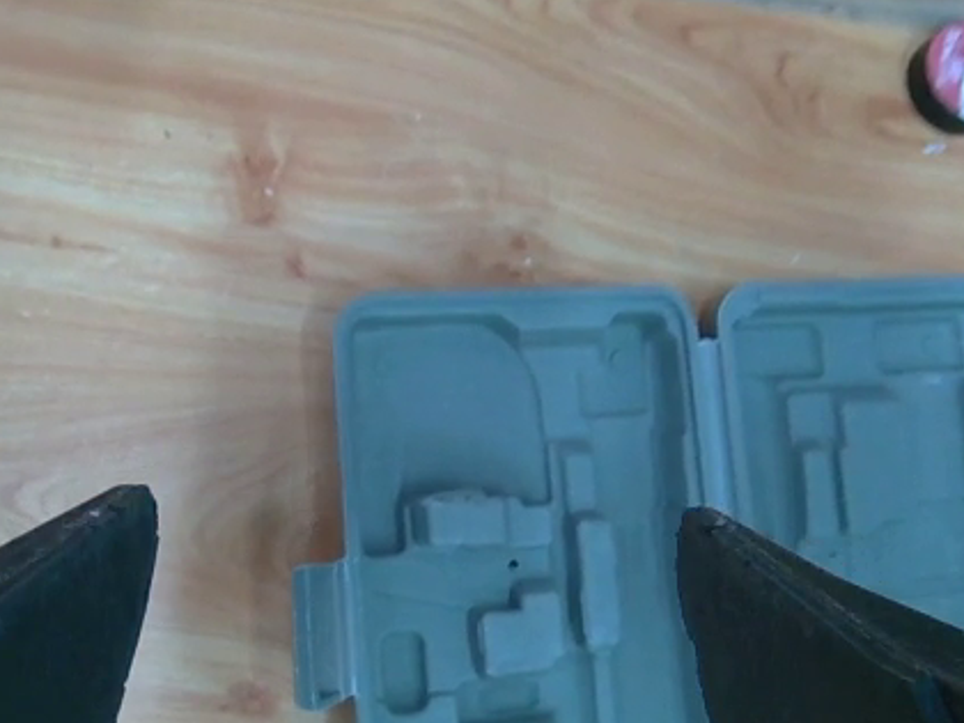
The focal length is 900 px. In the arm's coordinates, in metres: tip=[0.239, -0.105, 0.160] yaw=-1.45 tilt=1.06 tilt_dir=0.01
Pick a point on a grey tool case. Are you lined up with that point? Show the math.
Grey tool case: at (531, 434)
Where the gripper would land if lowered vertically: (326, 541)
Gap right in the picture: about 0.066 m
Gap up in the picture: about 0.037 m
Picture right, in the arm's axes = (cos(yaw), sin(yaw)) = (cos(-1.45), sin(-1.45)) = (0.121, -0.993)
Picture up, in the arm's axes = (-sin(yaw), cos(yaw)) = (0.993, 0.121)
Move = gap right * picture right + gap up * picture up = 0.066 * (0.121, -0.993) + 0.037 * (0.993, 0.121) = (0.045, -0.061) m
Target = tip + move = (0.239, -0.105) + (0.045, -0.061) = (0.284, -0.166) m
Distance to move = sqrt(0.045^2 + (-0.061)^2) = 0.076 m
Lined up (within 0.02 m)? 0.076 >= 0.02, so no
